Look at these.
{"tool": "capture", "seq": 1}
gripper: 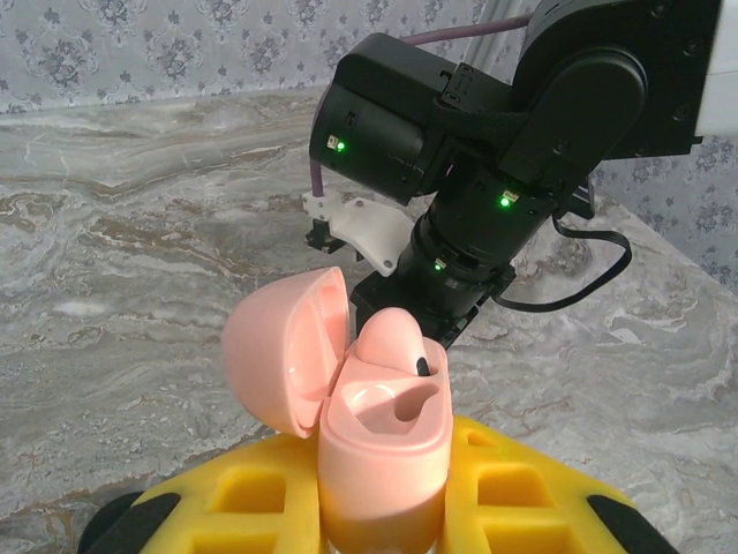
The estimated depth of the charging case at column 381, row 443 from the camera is 6.2 cm.
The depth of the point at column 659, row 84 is 16.2 cm.
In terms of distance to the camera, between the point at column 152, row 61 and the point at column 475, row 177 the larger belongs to the point at column 152, row 61.
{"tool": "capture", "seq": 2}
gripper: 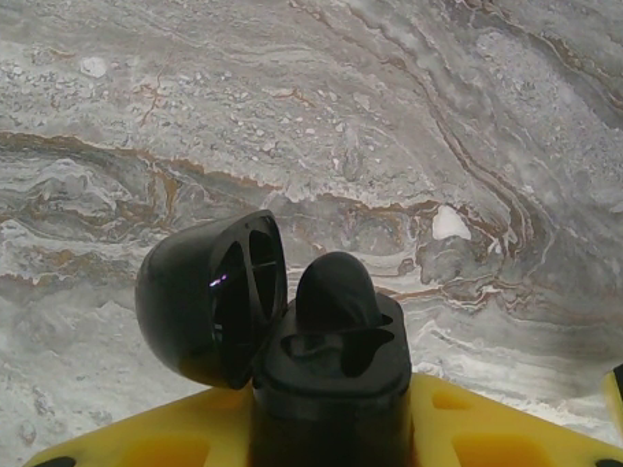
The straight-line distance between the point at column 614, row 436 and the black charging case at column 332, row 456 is 25.8 cm.
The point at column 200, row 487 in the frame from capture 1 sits 6.5 cm from the camera.
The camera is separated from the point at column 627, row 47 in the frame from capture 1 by 15.7 cm.
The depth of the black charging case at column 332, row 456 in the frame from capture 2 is 6.3 cm.
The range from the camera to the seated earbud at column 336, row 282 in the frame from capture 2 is 8.3 cm.
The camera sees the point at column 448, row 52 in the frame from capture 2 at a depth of 29.6 cm.
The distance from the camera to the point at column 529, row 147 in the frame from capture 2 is 29.5 cm.
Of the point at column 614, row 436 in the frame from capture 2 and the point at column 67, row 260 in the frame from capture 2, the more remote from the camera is the point at column 614, row 436 in the frame from capture 2.
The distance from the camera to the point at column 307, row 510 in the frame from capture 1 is 6.1 cm.
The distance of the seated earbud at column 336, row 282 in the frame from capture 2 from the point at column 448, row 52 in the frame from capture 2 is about 25.1 cm.
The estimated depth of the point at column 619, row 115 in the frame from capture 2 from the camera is 32.6 cm.
